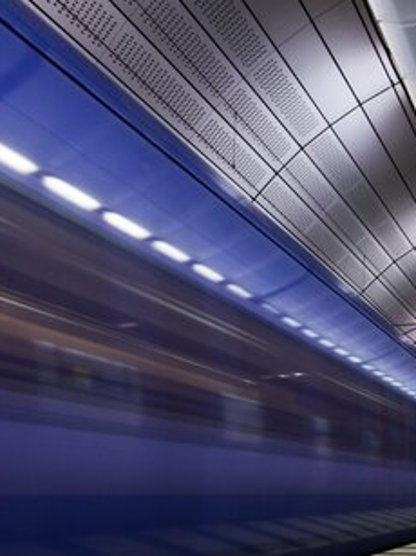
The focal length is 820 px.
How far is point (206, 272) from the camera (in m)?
6.453
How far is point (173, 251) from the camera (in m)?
5.980
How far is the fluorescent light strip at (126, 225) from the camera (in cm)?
543.8
